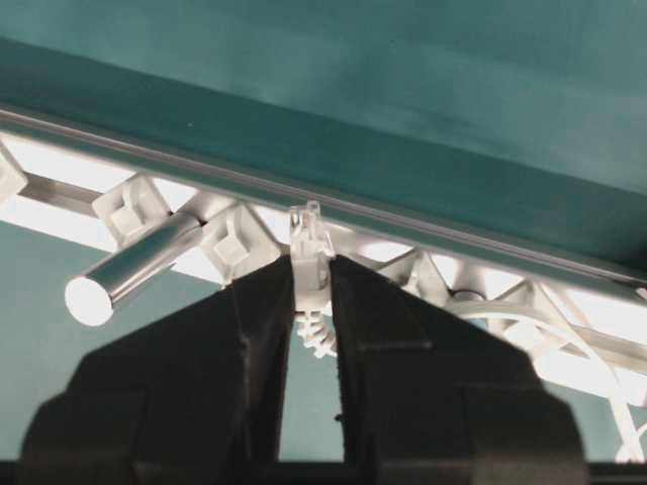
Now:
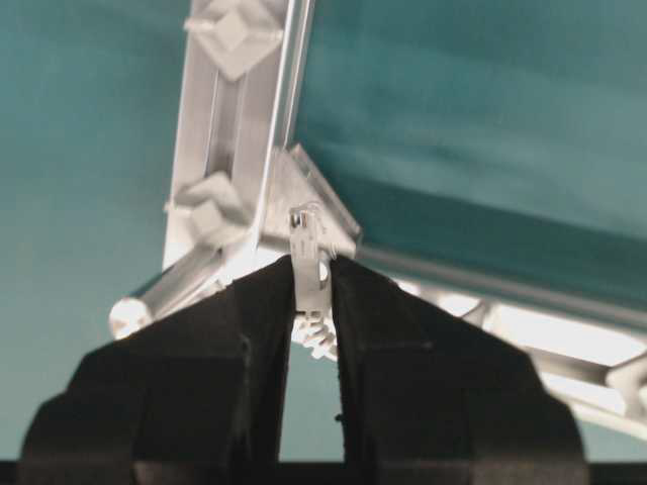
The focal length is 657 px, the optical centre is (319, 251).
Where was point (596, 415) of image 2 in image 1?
[93, 239]
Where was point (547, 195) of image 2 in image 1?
[79, 39]
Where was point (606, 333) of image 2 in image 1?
[86, 160]
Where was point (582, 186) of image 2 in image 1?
[105, 29]
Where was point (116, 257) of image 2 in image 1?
out of view
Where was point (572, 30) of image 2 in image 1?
out of view
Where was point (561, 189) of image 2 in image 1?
[89, 33]
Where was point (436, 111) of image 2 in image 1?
out of view
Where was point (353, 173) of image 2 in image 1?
out of view
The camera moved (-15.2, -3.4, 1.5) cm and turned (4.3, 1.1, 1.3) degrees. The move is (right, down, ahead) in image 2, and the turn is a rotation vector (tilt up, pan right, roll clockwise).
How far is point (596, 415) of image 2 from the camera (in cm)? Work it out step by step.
Same point in image 1: (93, 239)
Lens distortion: small
With the camera's turn undone = (93, 239) rotated by (-4.3, -1.1, -1.3) degrees = (79, 294)
Disparity in x = 79 - 596 = -517 px
Pixels from centre = 79 - 319 = -240 px
Depth = (focal length × move right - pixels from centre × move ahead) / disparity = (657 × (-15.2) - (-240) × 1.5) / (-517) = (-9986.4 - (-360)) / (-517) = -9626.4 / (-517) = 18.6 cm
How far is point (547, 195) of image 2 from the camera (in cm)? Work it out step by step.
Same point in image 1: (79, 39)
Lens distortion: small
With the camera's turn undone = (79, 39) rotated by (-4.3, -1.1, -1.3) degrees = (66, 96)
Disparity in x = 66 - 547 = -481 px
Pixels from centre = 66 - 319 = -253 px
Depth = (focal length × move right - pixels from centre × move ahead) / disparity = (657 × (-15.2) - (-253) × 1.5) / (-481) = (-9986.4 - (-379.5)) / (-481) = -9606.9 / (-481) = 20.0 cm
